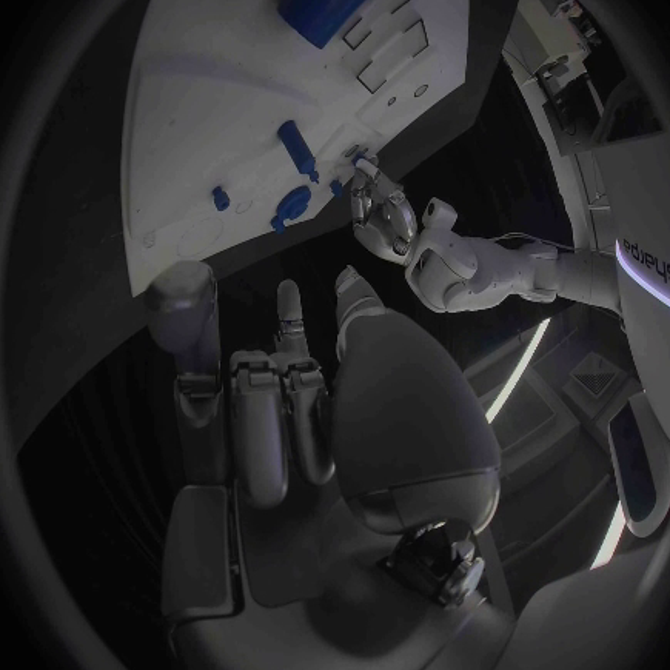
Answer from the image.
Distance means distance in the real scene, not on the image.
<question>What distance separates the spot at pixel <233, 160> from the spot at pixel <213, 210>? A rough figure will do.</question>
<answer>64mm or so.</answer>
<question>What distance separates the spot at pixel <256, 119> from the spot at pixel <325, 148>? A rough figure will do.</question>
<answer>141mm or so.</answer>
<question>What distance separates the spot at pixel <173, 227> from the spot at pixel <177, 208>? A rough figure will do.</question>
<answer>34mm or so.</answer>
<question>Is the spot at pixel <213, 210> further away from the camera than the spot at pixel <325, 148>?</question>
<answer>no</answer>
